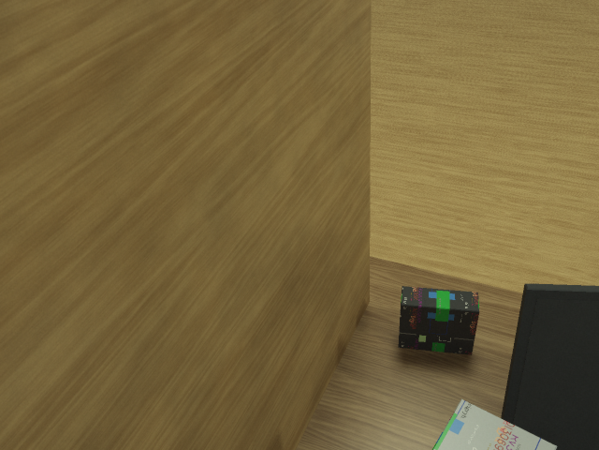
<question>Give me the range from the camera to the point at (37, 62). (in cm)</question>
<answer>20.9 cm</answer>
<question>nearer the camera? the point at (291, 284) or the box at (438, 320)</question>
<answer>the point at (291, 284)</answer>
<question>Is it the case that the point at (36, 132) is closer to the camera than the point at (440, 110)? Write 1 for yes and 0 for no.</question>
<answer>1</answer>
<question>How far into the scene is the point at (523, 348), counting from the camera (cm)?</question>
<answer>49.1 cm</answer>
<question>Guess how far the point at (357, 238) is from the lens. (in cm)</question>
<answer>63.2 cm</answer>
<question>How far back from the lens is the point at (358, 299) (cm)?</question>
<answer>69.3 cm</answer>
